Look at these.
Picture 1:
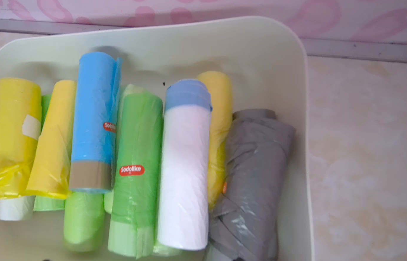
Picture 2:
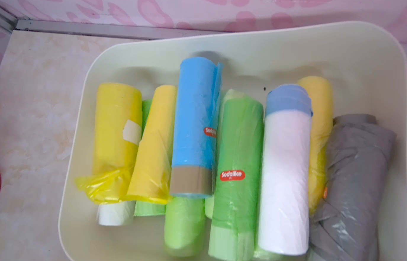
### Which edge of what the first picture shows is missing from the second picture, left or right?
Right

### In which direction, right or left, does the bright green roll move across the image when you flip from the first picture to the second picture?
Right

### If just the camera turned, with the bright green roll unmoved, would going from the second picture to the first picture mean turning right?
Yes

